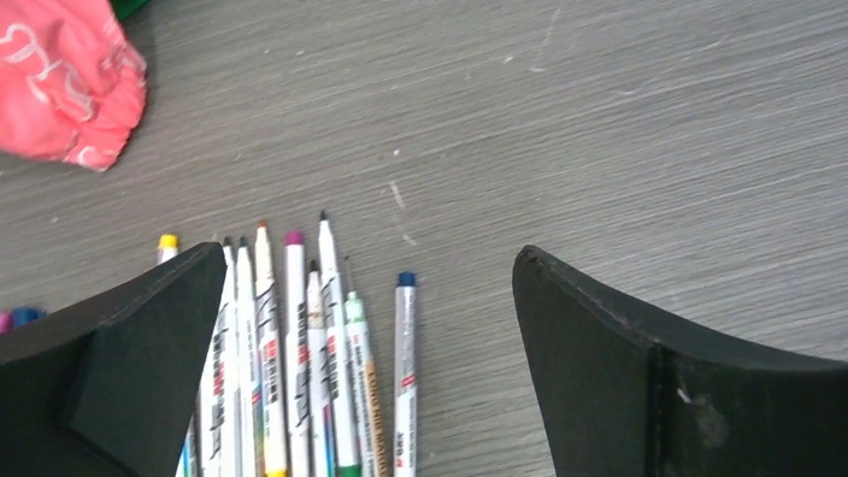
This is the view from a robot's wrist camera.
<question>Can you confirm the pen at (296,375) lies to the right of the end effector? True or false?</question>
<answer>False.</answer>
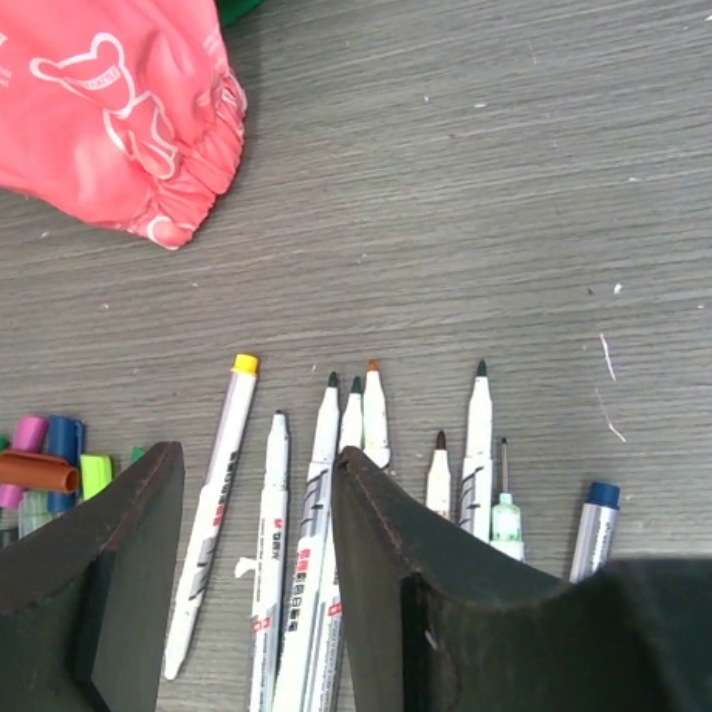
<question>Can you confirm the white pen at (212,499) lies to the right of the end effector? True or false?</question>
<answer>False.</answer>
